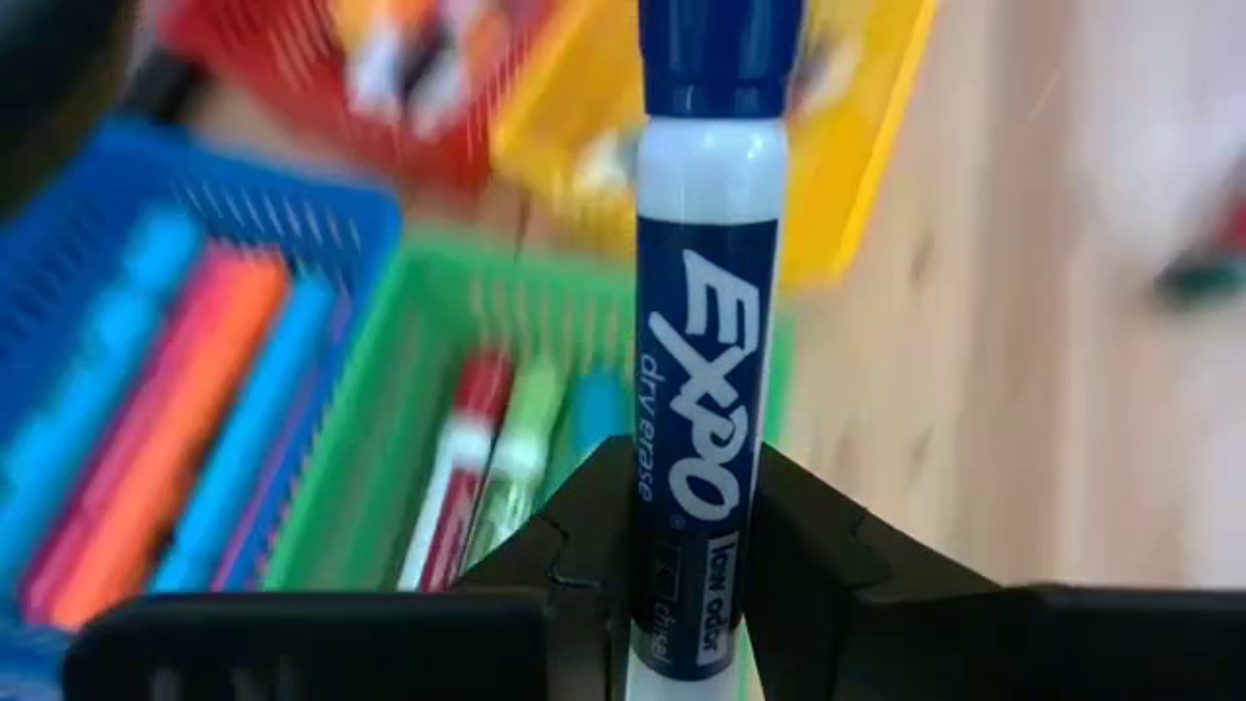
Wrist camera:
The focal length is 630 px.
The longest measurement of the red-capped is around 2cm.
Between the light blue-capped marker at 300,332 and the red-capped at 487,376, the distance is 6cm.
